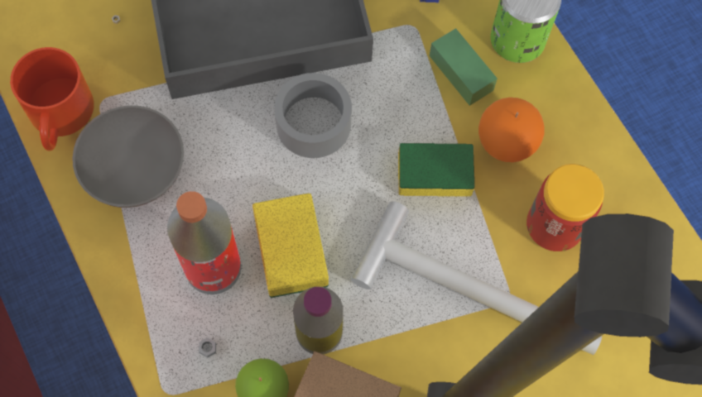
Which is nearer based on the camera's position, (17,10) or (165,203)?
(165,203)

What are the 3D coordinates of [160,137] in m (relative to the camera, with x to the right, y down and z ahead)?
(-0.241, -0.077, 1.339)

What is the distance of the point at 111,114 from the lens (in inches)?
52.28

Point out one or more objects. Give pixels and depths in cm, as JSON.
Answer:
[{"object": "block", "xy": [463, 66], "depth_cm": 135.7}, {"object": "sponge", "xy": [290, 245], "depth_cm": 126.4}]

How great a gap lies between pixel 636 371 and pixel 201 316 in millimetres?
520

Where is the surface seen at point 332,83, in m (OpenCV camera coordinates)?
(-0.023, -0.145, 1.329)

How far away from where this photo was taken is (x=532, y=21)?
1.30 meters

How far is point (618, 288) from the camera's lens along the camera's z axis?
593 millimetres

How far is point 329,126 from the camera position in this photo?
4.462 feet

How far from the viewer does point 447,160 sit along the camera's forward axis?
51.64 inches

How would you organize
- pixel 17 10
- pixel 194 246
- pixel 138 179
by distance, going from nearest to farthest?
pixel 194 246 → pixel 138 179 → pixel 17 10

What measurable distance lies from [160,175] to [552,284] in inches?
19.83

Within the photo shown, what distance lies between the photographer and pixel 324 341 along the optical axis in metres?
1.19

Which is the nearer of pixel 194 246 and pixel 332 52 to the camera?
pixel 194 246

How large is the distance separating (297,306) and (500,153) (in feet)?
1.08

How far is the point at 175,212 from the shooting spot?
3.722 ft

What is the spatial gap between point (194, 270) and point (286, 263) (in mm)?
120

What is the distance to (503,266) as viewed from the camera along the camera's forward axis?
1296mm
